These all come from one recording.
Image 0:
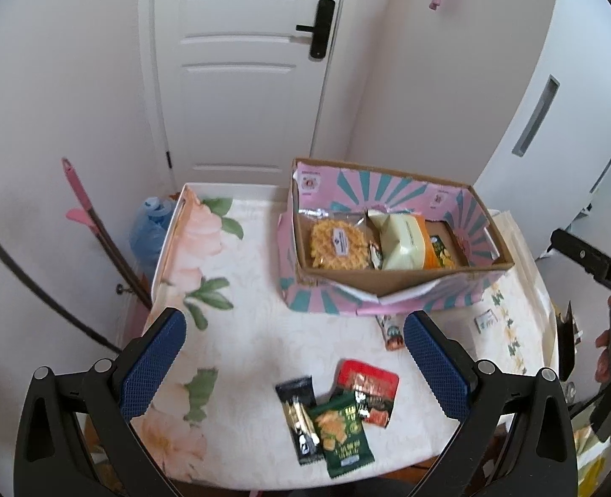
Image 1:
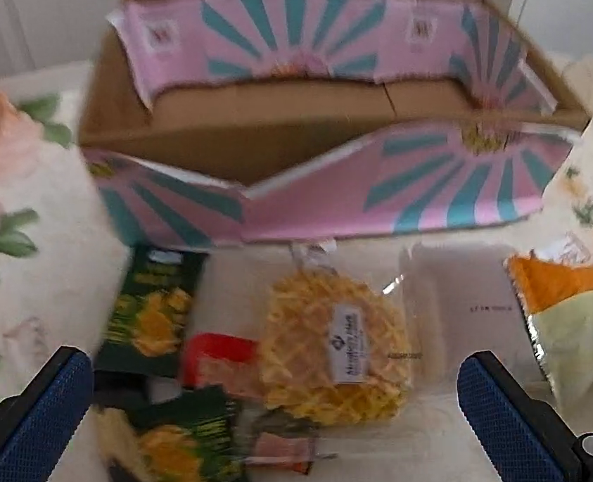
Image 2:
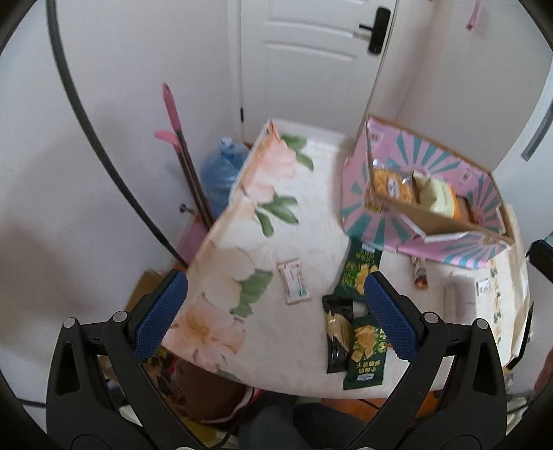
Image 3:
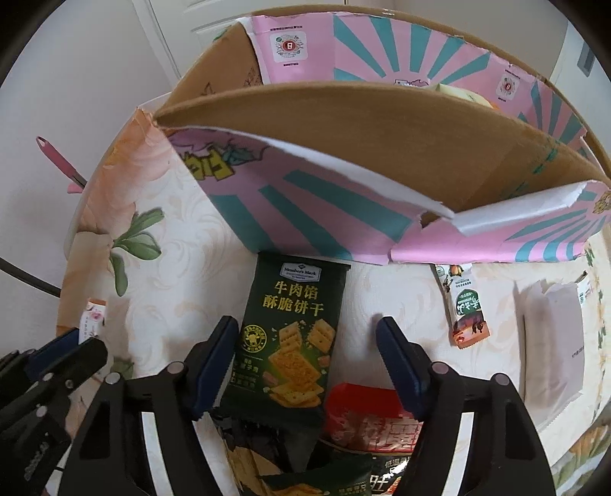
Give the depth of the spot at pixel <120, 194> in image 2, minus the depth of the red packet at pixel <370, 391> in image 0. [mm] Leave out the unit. 299
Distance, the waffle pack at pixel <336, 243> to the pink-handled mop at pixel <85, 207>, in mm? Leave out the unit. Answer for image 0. 452
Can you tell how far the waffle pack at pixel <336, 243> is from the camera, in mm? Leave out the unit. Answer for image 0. 345
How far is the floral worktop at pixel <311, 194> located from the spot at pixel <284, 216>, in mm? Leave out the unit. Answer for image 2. 61
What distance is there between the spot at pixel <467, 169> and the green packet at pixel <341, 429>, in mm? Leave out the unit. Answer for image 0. 530
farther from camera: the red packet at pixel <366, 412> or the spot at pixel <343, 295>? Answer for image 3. spot at pixel <343, 295>
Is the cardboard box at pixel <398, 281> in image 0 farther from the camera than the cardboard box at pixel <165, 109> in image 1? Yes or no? no
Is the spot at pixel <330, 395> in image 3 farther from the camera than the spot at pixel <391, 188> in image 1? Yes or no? no
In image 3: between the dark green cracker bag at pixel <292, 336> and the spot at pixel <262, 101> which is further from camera dark green cracker bag at pixel <292, 336>
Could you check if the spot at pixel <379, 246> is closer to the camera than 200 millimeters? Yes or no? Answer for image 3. yes
